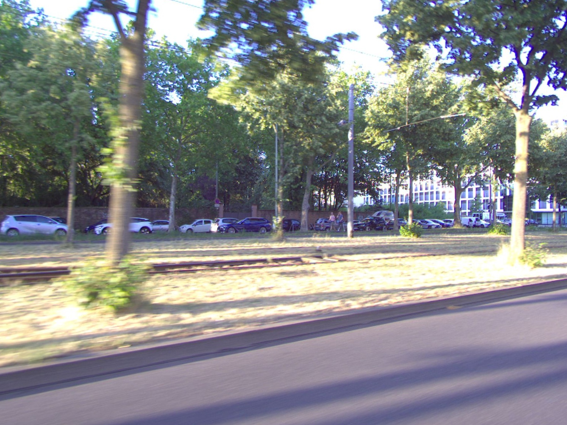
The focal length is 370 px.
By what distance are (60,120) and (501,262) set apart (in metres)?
25.2

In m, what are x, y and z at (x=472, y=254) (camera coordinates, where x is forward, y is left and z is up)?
(12.71, -6.20, -1.32)

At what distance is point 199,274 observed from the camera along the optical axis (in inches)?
311

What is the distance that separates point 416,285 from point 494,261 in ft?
14.6

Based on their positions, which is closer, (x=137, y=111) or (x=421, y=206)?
(x=137, y=111)

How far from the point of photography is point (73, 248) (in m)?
12.8

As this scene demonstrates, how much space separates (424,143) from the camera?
25249 mm

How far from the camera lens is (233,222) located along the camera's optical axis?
1236 inches

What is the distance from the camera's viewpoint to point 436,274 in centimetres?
829

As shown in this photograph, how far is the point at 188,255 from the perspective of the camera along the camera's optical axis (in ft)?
35.7

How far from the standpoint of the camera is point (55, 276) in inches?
297

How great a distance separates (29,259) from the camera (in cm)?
949

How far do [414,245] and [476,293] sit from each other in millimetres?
9109

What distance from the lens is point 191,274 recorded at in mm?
8008

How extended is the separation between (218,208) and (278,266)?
114 feet

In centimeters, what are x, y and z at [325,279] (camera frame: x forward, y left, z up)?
(745, -81, -126)

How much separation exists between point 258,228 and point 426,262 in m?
19.5

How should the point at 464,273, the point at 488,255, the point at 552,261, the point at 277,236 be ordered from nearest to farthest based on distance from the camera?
the point at 464,273 < the point at 552,261 < the point at 488,255 < the point at 277,236

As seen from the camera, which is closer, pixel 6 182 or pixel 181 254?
pixel 181 254

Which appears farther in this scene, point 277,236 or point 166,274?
point 277,236

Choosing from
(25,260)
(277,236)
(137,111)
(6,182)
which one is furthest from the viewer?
(6,182)

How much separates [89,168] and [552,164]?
156ft

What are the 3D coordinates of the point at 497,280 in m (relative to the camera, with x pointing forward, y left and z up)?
(7.41, -4.08, -1.24)
